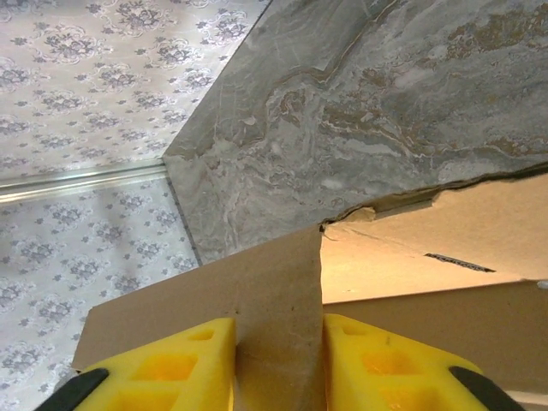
* **depth of the surface at [378, 354] (centimetres):** 7
* **measured depth of the surface at [13, 294] (centimetres):** 58
* **closer to camera (the surface at [437, 32] vs the surface at [146, 237]):** surface at [437, 32]
* **true distance the surface at [146, 237] to the surface at [13, 294] (centimetres):** 25
* **the surface at [330, 143] depth value (centimetres):** 42
* **point-to-point distance the surface at [378, 354]–the surface at [217, 393] (centimetres):** 3
* **the surface at [217, 393] observed depth (centimetres):** 7
* **distance camera to the surface at [393, 49] (centimetres):** 34
